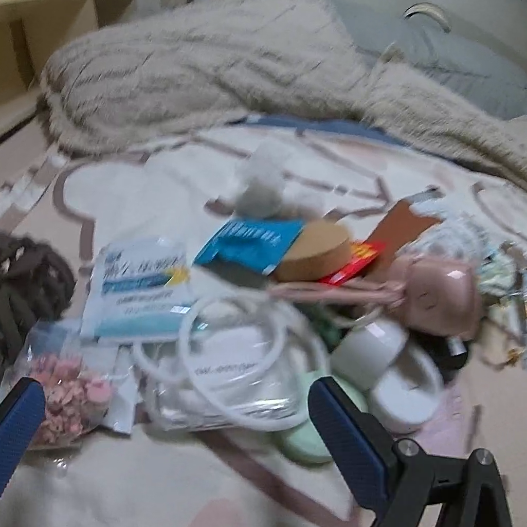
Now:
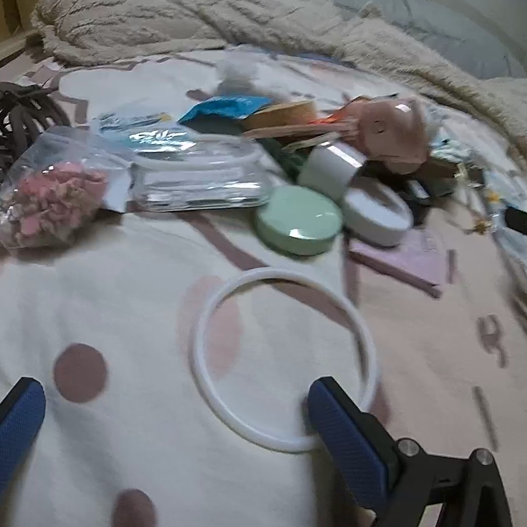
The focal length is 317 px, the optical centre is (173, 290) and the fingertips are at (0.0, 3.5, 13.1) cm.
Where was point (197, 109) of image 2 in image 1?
[216, 249]
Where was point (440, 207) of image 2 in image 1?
[475, 342]
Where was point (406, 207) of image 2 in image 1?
[439, 378]
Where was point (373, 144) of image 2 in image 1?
[416, 319]
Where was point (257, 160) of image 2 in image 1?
[284, 339]
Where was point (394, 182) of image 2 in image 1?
[431, 341]
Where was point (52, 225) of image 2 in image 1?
[55, 436]
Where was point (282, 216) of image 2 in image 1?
[309, 436]
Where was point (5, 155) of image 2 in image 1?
[0, 334]
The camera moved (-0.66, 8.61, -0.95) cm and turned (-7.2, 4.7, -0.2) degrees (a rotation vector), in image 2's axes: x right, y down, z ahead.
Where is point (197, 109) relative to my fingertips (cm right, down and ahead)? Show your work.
Same point in image 1: (216, 249)
Lens distortion: too large to triangulate
Estimated depth: about 22.0 cm
Right of the camera: about 1.9 cm
Down from the camera: about -14.3 cm
Offset = (right, down, depth) - fingertips = (1.9, -14.3, 22.0) - (0.0, 3.5, 13.1) = (1.9, -17.8, 8.9) cm
Would the fingertips close on that exact spot? no
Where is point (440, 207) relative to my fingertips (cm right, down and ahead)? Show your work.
Same point in image 1: (475, 342)
Lens distortion: too large to triangulate
Estimated depth: about 18.4 cm
Right of the camera: about 21.9 cm
Down from the camera: about -6.8 cm
Offset = (right, down, depth) - fingertips = (21.9, -6.8, 18.4) - (0.0, 3.5, 13.1) = (21.9, -10.3, 5.3) cm
Would the fingertips close on that exact spot? no
